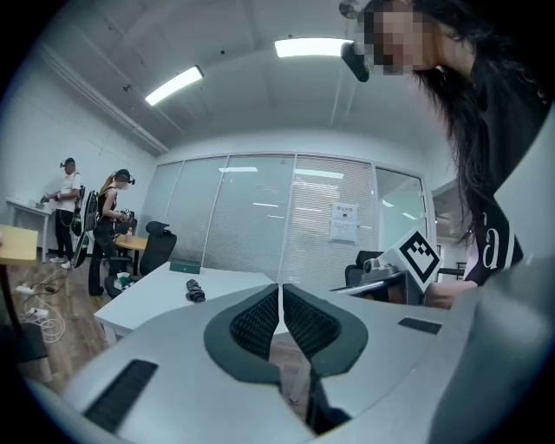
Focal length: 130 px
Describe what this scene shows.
A gripper with dark jaws is pointing across a white table in an office-like room with glass partitions. A person with long dark hair leans in on the right, and two people wearing headgear stand in the background on the left. There are office chairs, and some cables lie on the wooden-looking floor.
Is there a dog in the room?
No, there is no dog to be seen.
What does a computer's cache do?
It keeps frequently used data close at hand so that it can be fetched more quickly.
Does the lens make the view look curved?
Yes, the wide-angle lens bends straight lines and leaves dark corners around the picture.
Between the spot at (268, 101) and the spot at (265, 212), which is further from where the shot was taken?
spot at (268, 101)
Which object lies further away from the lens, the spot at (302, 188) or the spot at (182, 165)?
spot at (182, 165)
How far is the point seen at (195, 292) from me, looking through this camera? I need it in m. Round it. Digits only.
0.5
